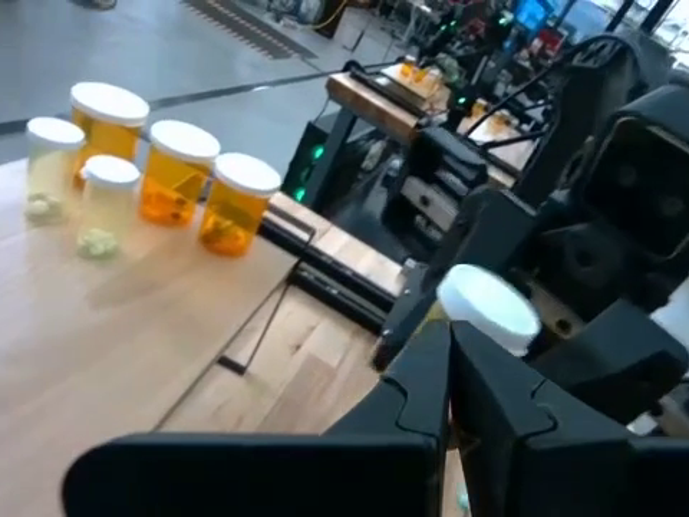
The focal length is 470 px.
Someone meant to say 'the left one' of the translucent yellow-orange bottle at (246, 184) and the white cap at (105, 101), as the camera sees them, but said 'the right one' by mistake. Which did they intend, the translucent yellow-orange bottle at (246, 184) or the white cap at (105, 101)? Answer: the white cap
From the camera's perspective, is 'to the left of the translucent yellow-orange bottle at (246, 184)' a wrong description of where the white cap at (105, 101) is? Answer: no
